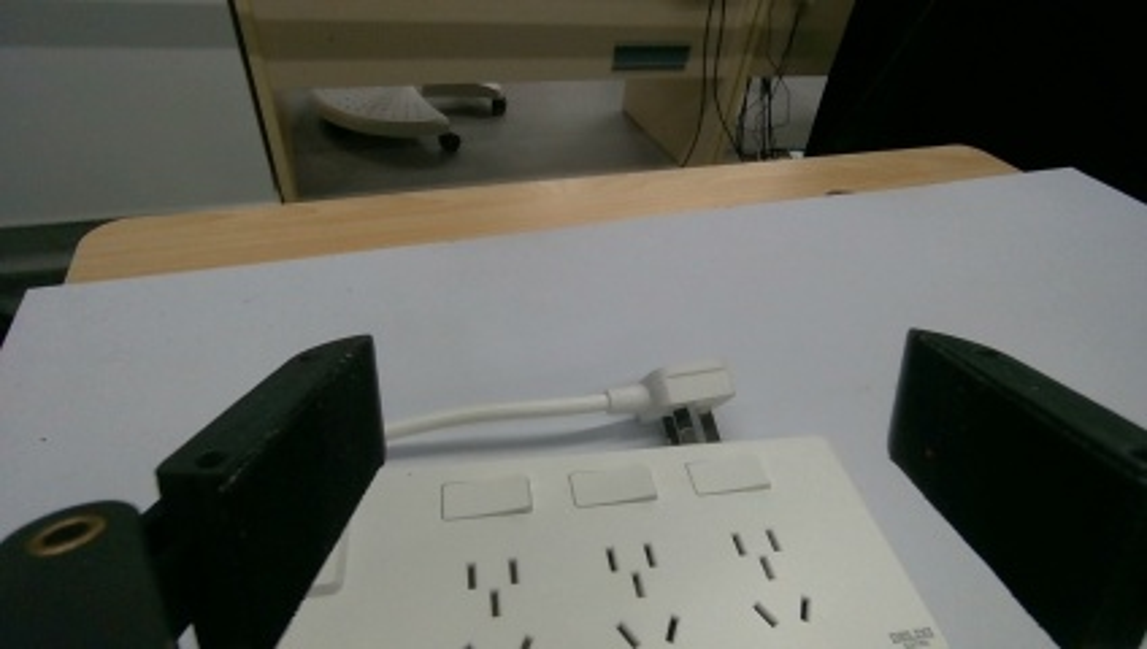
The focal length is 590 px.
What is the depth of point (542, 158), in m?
1.748
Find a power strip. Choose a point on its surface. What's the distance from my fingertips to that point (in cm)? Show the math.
Where the fingertips would meet: at (623, 363), depth ≈ 11.4 cm
Power strip: at (683, 547), depth ≈ 19.4 cm
Ahead = object depth - fingertip depth = 19.4 - 11.4 = 8.0 cm
Right of the fingertips ≈ 2.6 cm
Down from the fingertips ≈ 6.6 cm
Straight-line distance = √(ahead² + right² + down²) = √(8.0² + 2.6² + 6.6²) = 10.7 cm
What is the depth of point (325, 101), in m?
1.616
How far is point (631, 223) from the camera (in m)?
0.387
